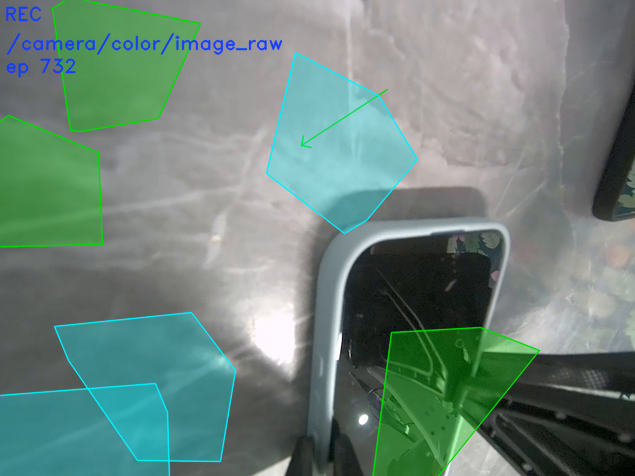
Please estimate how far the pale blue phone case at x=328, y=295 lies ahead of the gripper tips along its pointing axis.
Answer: 0.008m.
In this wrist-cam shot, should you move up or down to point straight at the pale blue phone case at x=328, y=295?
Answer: Up.
